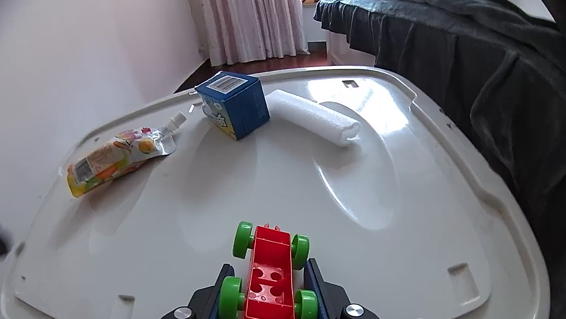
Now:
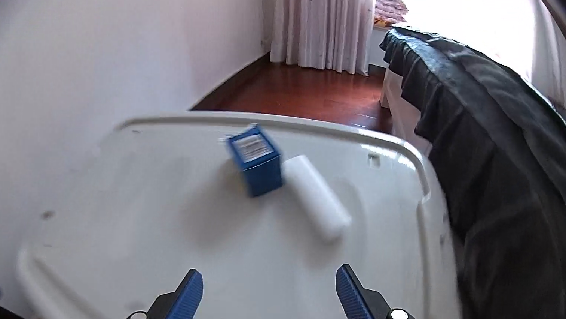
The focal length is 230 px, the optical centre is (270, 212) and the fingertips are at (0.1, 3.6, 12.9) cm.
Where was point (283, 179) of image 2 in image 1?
[267, 112]
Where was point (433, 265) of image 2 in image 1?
[455, 146]
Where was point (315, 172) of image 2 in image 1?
[298, 97]
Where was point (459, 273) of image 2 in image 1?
[481, 151]
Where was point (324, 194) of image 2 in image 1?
[317, 106]
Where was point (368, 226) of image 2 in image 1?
[374, 129]
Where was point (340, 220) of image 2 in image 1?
[347, 120]
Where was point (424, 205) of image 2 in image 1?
[417, 105]
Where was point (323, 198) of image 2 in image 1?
[318, 109]
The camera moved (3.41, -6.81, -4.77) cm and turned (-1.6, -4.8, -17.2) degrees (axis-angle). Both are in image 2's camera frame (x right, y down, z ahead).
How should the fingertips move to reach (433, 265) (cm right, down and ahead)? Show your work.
Match in image 1: (455, 146)
Lens distortion: too large to triangulate
Depth by eye ≈ 19.8 cm
Right of the camera ≈ 17.6 cm
Down from the camera ≈ 5.7 cm
From the fingertips = (right, down, depth) - fingertips = (17.6, 5.7, 19.8) - (0.1, 3.6, 12.9) = (17.5, 2.1, 6.9) cm
Is that point where the fingertips would close? no
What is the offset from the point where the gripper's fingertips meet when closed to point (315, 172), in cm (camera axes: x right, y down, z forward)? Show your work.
Match in image 1: (298, 97)
Lens distortion: too large to triangulate
Depth by eye ≈ 26.8 cm
Right of the camera ≈ 5.3 cm
Down from the camera ≈ -4.8 cm
From the fingertips = (right, down, depth) - fingertips = (5.3, -4.8, 26.8) - (0.1, 3.6, 12.9) = (5.2, -8.4, 13.9) cm
Is that point where the fingertips would close? no
